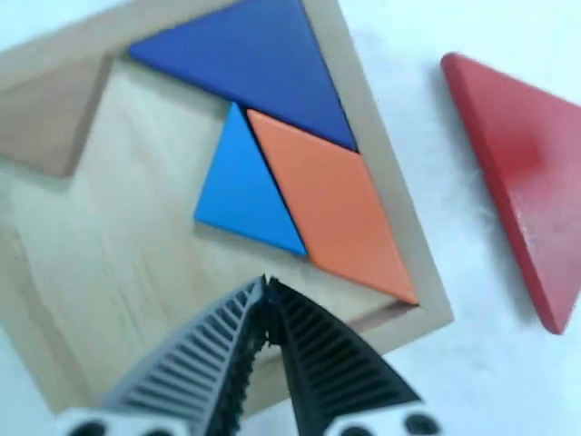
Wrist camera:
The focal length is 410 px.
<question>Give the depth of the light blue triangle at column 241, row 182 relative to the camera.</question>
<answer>113 mm</answer>
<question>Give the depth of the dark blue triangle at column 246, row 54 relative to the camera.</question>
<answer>110 mm</answer>
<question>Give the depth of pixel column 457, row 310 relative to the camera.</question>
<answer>135 mm</answer>
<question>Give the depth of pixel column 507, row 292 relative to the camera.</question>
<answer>136 mm</answer>
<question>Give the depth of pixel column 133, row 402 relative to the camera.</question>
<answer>80 mm</answer>
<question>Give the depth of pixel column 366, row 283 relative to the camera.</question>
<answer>121 mm</answer>
